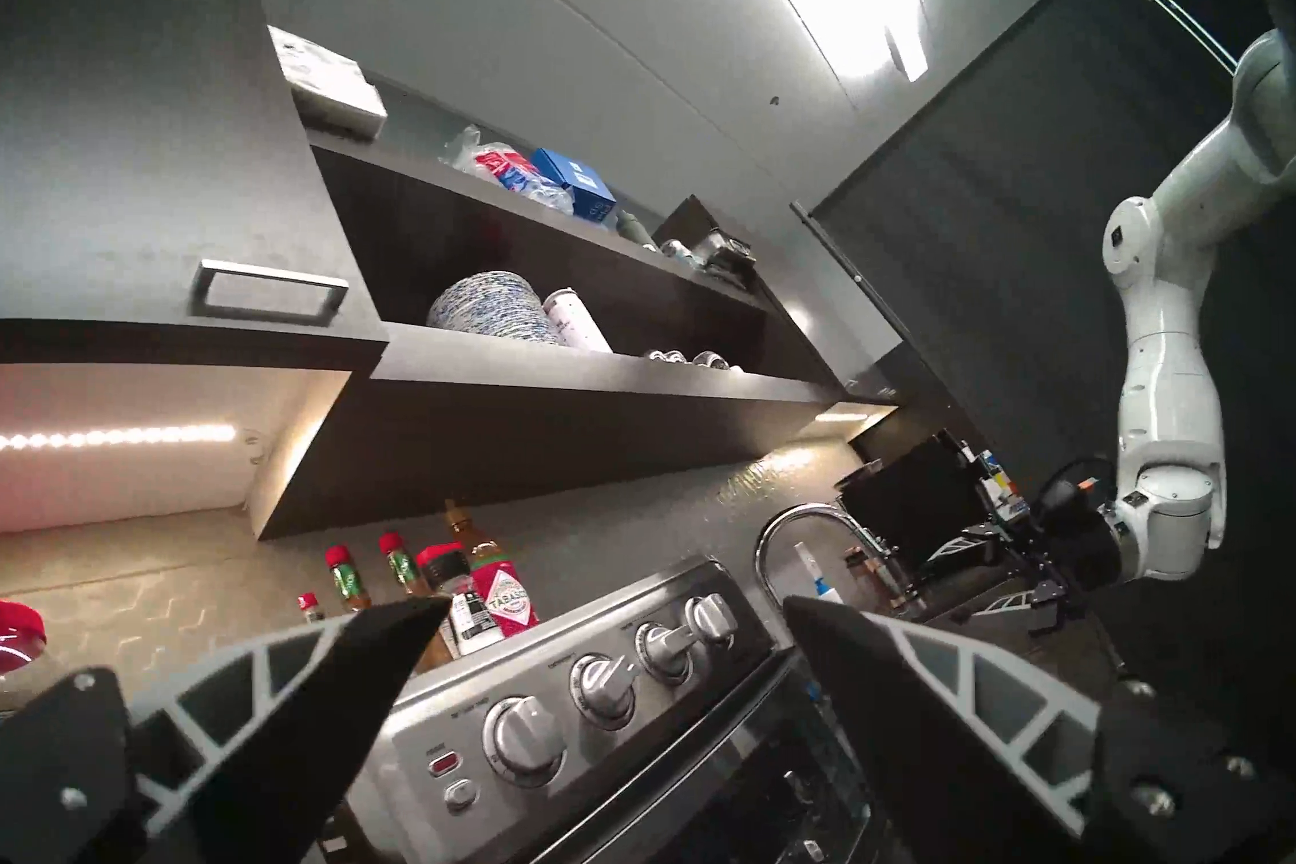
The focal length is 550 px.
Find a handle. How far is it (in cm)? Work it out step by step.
Pixel: (335, 286)
Endpoints: (191, 284), (342, 303)
Size in the image = sqrt((342 - 191)^2 + (303 - 284)^2) = 152 px
True size ≈ 11.0 cm
Distance from the camera = focal length * true size / size in the image = 550 * 11.0 / 152 = 39.8 cm
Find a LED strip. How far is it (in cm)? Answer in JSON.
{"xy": [208, 432], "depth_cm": 48.5}
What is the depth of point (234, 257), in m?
0.385
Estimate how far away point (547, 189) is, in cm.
105.6
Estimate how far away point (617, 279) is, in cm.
122.6
